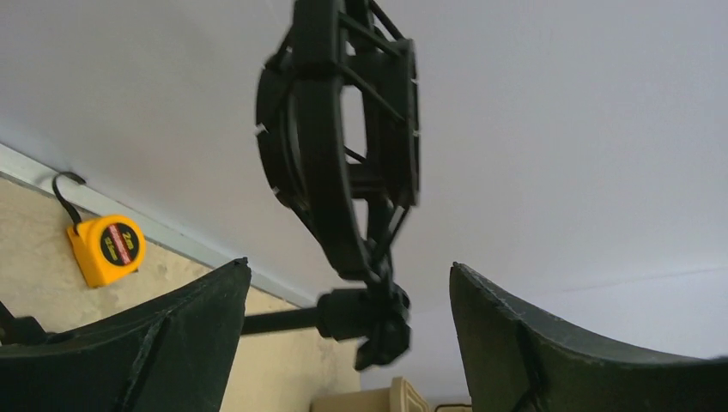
Question: How distant is the small orange tape measure seen at column 107, row 249 from the gripper fingertips?
Answer: 27.7 centimeters

